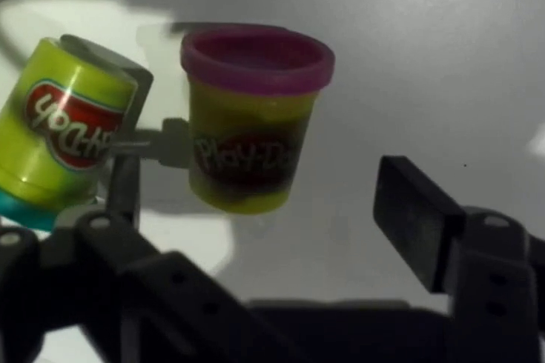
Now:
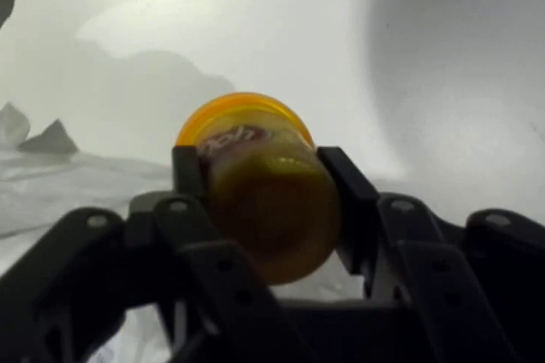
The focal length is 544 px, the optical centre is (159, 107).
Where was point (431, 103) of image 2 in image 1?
hidden
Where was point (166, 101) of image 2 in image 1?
hidden
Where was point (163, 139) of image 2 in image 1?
hidden
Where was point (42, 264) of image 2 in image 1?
on the gripper
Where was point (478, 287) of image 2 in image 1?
on the gripper
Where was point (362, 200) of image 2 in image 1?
on the gripper
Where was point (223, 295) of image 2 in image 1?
on the gripper
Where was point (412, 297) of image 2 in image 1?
on the gripper
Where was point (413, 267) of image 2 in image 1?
on the gripper
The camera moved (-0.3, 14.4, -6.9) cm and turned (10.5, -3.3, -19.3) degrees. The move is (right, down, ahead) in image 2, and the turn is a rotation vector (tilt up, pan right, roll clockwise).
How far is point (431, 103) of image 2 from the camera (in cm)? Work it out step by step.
Same point in image 1: hidden, so can't triangulate
Estimated depth ≈ 27.4 cm
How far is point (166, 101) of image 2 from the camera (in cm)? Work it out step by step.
Same point in image 1: hidden, so can't triangulate
Estimated depth ≈ 29.4 cm
